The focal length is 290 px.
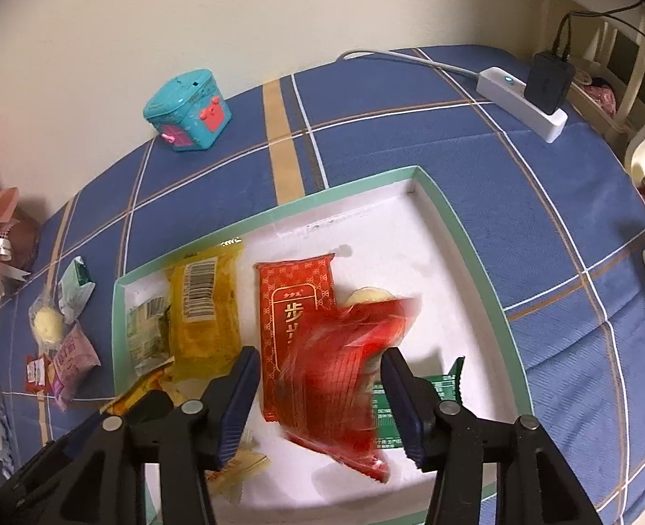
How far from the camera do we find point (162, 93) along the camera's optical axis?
25.3cm

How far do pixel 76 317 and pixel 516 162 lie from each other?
520 millimetres

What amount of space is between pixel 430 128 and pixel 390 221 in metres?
0.124

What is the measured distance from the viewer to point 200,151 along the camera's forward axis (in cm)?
31.0

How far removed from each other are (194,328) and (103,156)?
0.419 metres

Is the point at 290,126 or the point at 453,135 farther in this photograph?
the point at 290,126

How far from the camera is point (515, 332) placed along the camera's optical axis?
16.2 cm

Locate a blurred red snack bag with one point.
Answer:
(340, 368)

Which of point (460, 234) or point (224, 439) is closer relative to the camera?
point (224, 439)

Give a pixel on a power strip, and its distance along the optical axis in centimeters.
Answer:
[521, 100], 22.0 centimeters

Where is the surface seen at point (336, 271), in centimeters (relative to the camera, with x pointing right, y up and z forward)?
(1.0, -0.6, 20.7)

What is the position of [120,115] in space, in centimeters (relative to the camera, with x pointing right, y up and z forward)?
(-30.8, 23.3, 31.3)

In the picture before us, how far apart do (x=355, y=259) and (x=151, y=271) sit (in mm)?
177

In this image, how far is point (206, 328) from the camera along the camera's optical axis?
0.537 feet

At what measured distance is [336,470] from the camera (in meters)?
0.149

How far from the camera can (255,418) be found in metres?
0.174

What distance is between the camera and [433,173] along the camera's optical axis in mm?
227

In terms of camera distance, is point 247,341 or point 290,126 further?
point 290,126

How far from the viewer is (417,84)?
0.943 feet
